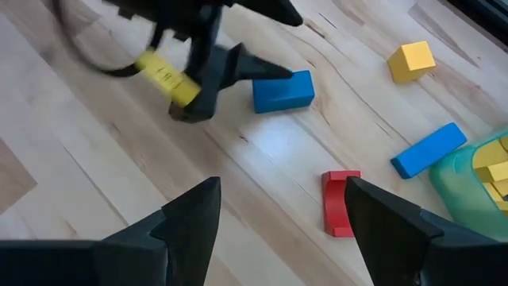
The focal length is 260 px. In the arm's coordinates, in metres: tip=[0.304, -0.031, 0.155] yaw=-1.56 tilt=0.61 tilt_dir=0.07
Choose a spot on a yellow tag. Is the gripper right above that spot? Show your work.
Yellow tag: at (168, 79)
Going straight down, the gripper lands at: (274, 200)
Error right in the image ≈ -0.072 m
Error up in the image ≈ 0.074 m
Image right, in the arm's axes = (cos(yaw), sin(yaw)) = (cos(-1.56), sin(-1.56)) = (0.011, -1.000)
Image up, in the arm's axes = (-sin(yaw), cos(yaw)) = (1.000, 0.011)
Move = error right × image right + error up × image up = -0.072 × (0.011, -1.000) + 0.074 × (1.000, 0.011) = (0.073, 0.073) m
Target = tip + move = (0.304, -0.031) + (0.073, 0.073) = (0.377, 0.042) m
Distance to move = √(0.073² + 0.073²) = 0.103 m
Lined up (within 0.02 m)? 0.103 ≥ 0.02, so no
